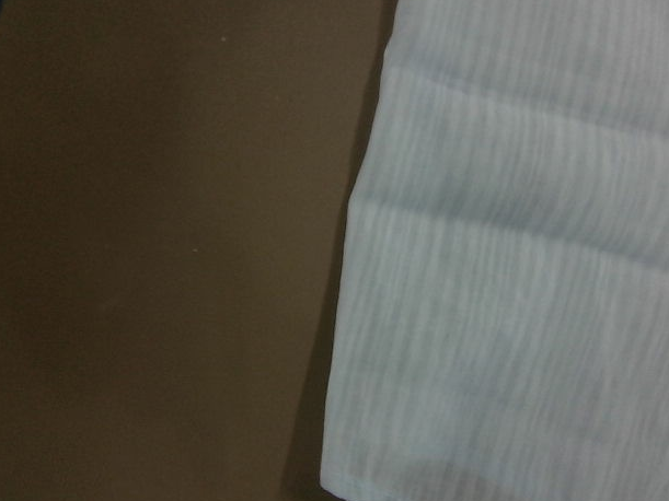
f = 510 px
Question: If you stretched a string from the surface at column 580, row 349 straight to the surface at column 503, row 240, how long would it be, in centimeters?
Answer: 4.3 cm

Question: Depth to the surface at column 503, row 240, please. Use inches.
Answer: 6.3 in

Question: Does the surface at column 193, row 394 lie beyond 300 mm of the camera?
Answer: No

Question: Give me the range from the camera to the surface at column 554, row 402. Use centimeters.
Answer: 15.8 cm

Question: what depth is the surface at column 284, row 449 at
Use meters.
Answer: 0.157 m

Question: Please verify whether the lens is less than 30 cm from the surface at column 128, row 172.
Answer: Yes

